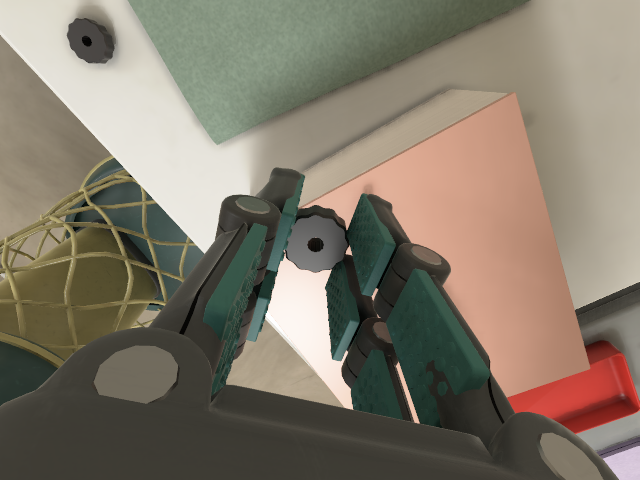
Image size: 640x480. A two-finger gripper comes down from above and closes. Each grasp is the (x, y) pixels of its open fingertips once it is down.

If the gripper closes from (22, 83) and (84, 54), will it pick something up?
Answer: No

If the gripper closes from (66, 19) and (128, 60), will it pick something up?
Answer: Yes

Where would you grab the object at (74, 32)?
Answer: [[91, 2], [102, 80]]

